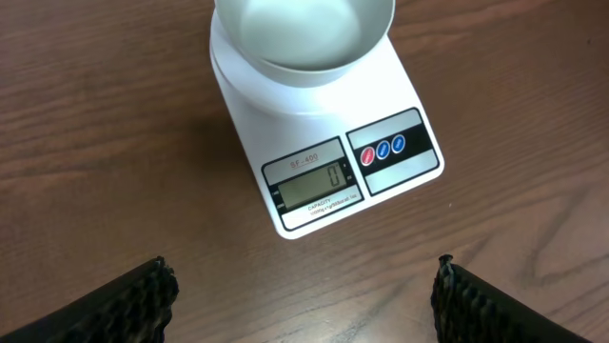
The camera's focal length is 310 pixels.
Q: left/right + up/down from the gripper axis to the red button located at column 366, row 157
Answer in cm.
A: Move 4.8cm right and 2.8cm down.
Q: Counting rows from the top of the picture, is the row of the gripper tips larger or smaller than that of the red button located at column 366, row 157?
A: The row number is larger for the gripper tips.
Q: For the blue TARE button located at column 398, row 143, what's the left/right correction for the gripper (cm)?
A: Something like 7.5cm right.
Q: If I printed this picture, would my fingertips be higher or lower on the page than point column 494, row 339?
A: In the picture, the fingertips appear higher than point column 494, row 339.
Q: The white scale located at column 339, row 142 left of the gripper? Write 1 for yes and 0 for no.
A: 0
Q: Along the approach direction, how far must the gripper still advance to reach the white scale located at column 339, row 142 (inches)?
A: Still 6.4in.
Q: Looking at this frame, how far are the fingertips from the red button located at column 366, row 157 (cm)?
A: About 16.9cm.
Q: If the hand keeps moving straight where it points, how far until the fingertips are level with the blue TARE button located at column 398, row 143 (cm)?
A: That'd be 16.9cm.
